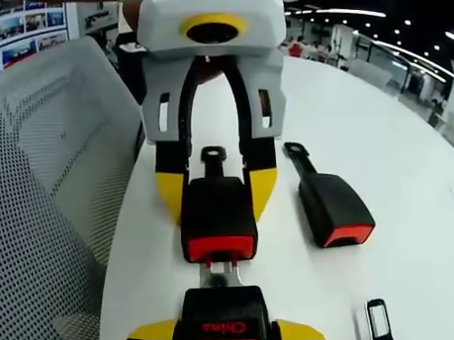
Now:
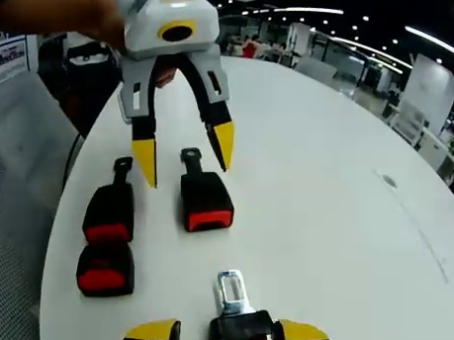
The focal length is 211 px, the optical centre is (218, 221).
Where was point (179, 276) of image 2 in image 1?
[314, 309]
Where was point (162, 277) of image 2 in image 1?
[294, 311]
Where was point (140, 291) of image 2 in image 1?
hidden
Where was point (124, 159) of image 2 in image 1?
[213, 148]
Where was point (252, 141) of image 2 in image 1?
[348, 146]
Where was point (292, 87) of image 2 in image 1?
[356, 91]
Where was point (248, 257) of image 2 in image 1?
[378, 283]
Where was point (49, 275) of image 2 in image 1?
[116, 302]
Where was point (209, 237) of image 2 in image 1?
[339, 259]
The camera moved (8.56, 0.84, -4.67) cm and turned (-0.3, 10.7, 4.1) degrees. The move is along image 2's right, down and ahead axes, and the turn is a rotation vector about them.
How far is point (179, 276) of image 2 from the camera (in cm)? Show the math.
Match in image 1: (314, 309)
Lens distortion: too large to triangulate
Depth by eye ≈ 19.2 cm
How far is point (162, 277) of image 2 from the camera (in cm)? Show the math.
Match in image 1: (294, 311)
Lens distortion: too large to triangulate
Depth by eye ≈ 19.0 cm
